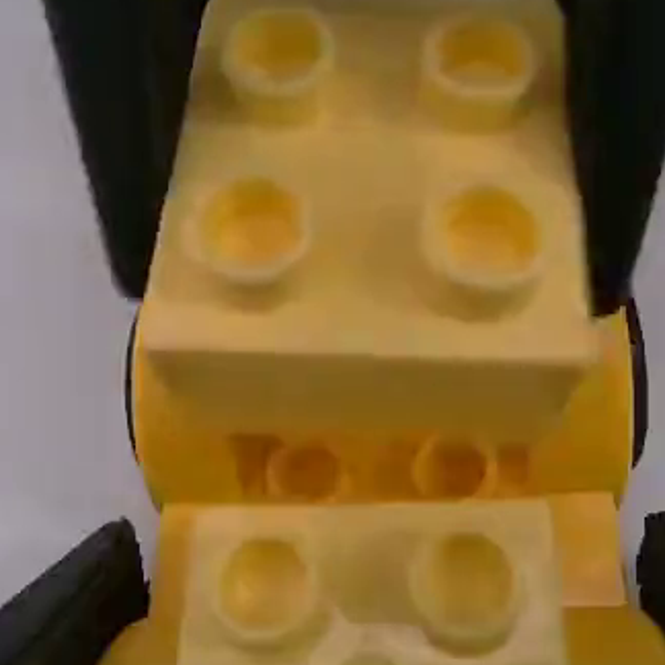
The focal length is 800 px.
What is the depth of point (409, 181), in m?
0.06
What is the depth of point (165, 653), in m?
0.07
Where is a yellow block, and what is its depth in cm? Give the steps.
Location: (370, 269)
Endpoints: (165, 205), (581, 219)
Span in pixels = sqrt((581 - 165)^2 + (219 - 205)^2) = 416 px
True span ≈ 3.3 cm
Depth = focal length * true span / span in pixels = 800 * 3.3 / 416 = 6.3 cm
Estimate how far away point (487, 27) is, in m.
0.07
